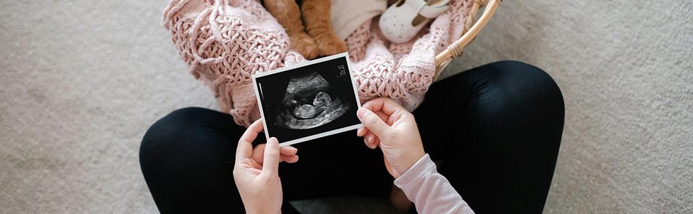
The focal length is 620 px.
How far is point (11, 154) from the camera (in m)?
0.913
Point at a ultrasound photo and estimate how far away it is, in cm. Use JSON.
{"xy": [308, 99], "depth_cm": 69.1}
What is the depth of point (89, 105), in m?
0.938
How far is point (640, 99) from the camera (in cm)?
94.1
